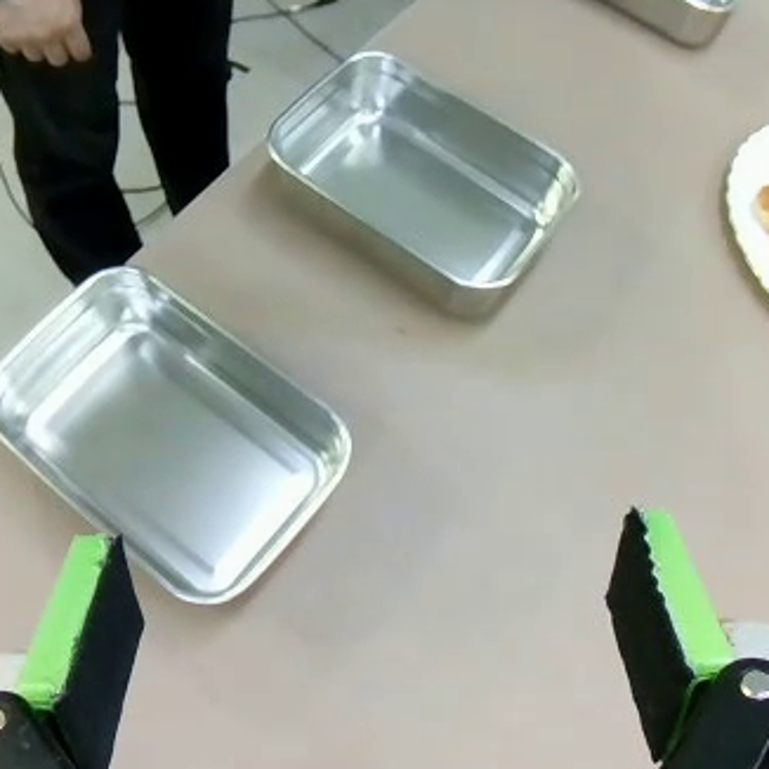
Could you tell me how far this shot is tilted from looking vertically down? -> 25°
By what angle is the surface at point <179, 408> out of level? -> 1°
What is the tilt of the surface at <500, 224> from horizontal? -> 2°
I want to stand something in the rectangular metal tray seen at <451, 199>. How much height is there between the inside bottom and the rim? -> 51 millimetres
